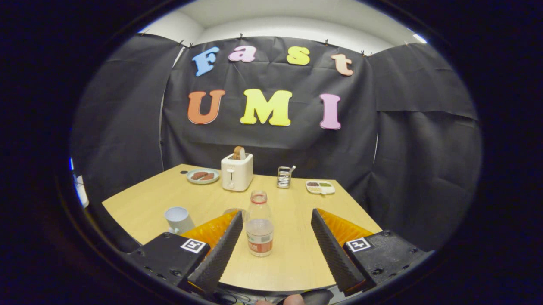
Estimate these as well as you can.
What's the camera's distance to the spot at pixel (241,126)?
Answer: 38.3 inches.
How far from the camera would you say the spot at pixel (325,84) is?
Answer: About 35.3 inches from the camera.
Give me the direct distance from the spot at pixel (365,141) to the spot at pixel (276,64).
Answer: The distance is about 38.3 inches.
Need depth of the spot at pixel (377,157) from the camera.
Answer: I'd say 33.3 inches.
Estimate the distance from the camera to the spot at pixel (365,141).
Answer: I'd say 34.8 inches.
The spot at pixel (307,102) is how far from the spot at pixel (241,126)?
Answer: Somewhere around 20.0 inches.
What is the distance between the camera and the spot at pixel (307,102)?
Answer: 36.2 inches, roughly.
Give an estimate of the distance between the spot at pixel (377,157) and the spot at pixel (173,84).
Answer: That's roughly 76.1 inches.
